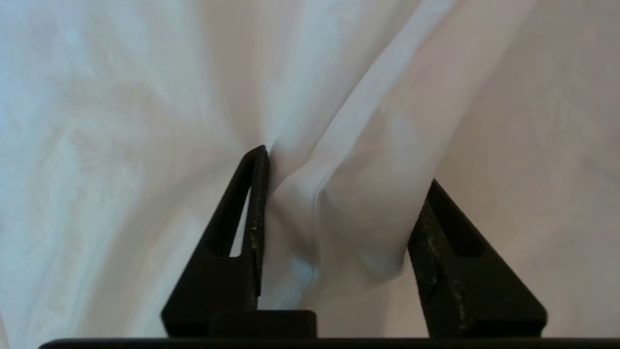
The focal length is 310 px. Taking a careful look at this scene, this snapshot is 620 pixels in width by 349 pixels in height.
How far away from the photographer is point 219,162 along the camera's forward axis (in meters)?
0.131

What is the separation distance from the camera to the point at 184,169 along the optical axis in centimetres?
13.1

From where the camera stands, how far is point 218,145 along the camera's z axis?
130mm
